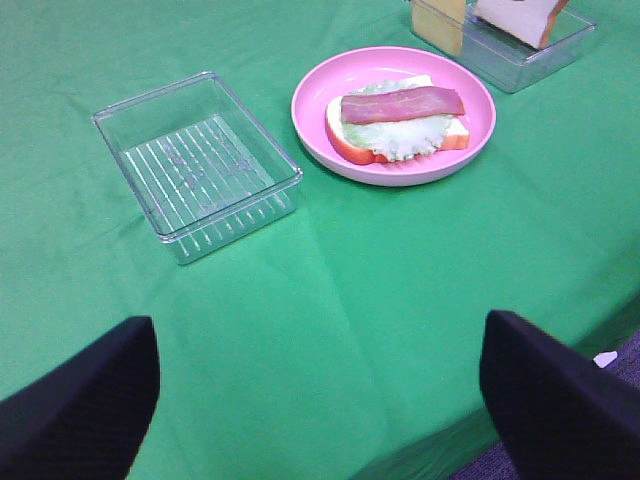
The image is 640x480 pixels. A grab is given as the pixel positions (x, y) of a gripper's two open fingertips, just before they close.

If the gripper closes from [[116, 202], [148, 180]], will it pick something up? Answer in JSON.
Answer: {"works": true}

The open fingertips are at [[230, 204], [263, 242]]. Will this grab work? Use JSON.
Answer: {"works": true}

